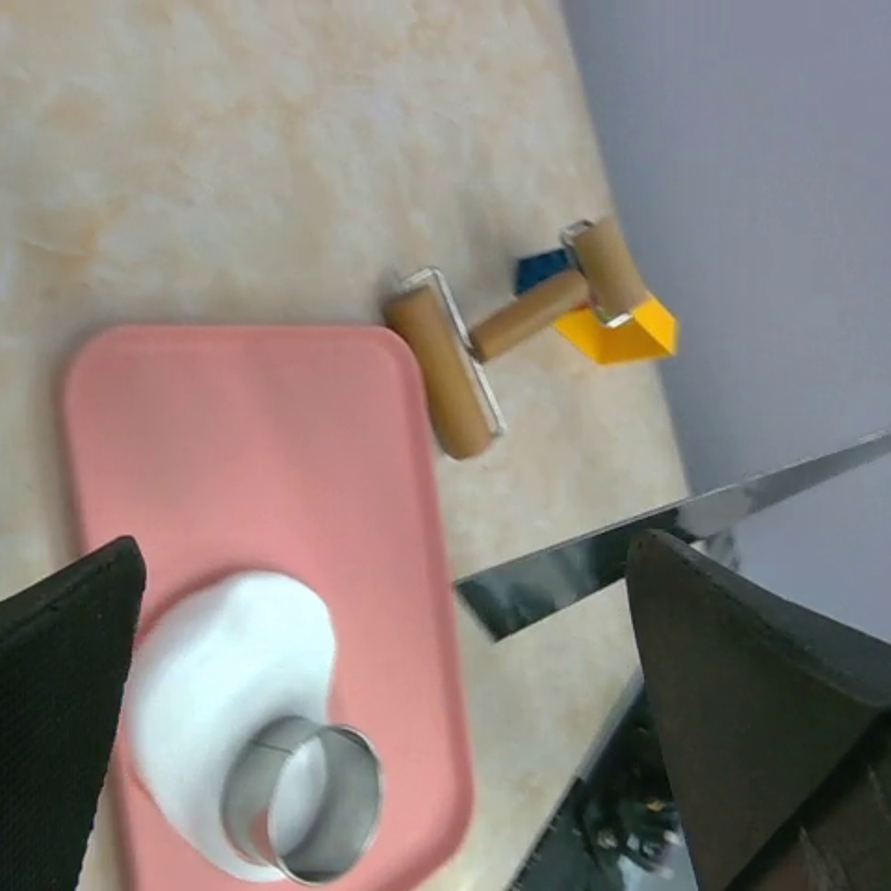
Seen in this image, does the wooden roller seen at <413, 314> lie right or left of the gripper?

right

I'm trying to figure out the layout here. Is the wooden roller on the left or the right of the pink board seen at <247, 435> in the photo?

right

